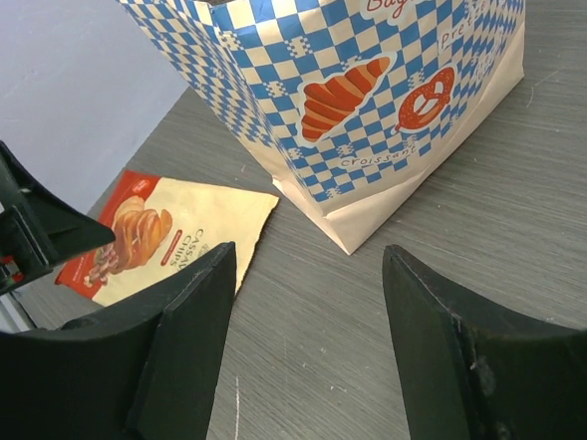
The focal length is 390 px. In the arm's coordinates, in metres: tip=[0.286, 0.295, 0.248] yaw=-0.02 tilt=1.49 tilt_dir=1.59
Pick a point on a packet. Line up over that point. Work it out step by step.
Packet: pixel (189, 226)
Going straight down, the gripper lands at: (420, 374)
Offset right in the picture ~ -0.261 m
Offset up in the picture ~ 0.195 m
Picture right, in the arm's axes = (cos(yaw), sin(yaw)) = (cos(-0.02), sin(-0.02)) = (1.000, -0.020)
Picture up, in the arm's axes = (-sin(yaw), cos(yaw)) = (0.020, 1.000)
Move = offset right * picture right + offset up * picture up = -0.261 * (1.000, -0.020) + 0.195 * (0.020, 1.000) = (-0.257, 0.200) m
Target = tip + move = (0.286, 0.295) + (-0.257, 0.200) = (0.029, 0.495) m
Length of the move = sqrt((-0.257)**2 + 0.200**2) = 0.326 m
Lined up already (within 0.02 m)? 0.326 >= 0.02, so no
